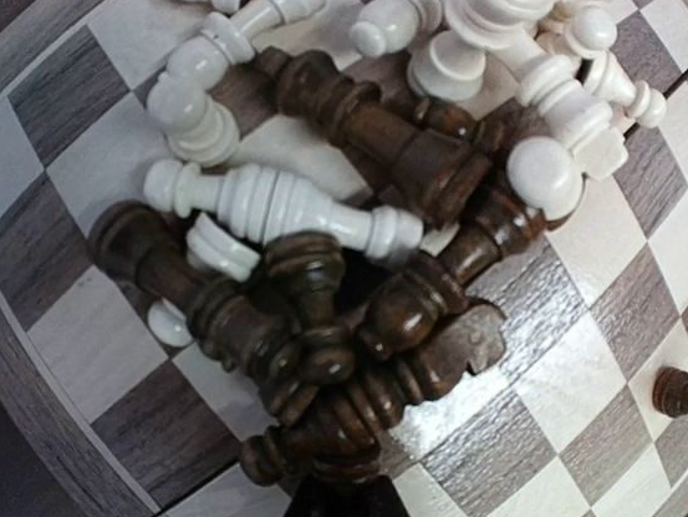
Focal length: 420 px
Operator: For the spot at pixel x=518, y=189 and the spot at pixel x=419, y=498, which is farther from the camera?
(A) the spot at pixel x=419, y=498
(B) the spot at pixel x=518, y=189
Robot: A
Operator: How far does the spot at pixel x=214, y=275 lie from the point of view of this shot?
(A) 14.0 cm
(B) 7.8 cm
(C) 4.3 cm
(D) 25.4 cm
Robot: B
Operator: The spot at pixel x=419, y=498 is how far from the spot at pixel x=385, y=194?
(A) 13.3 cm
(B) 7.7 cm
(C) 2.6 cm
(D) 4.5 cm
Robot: B
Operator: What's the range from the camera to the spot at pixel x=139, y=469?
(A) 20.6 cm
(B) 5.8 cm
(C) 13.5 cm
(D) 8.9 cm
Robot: D
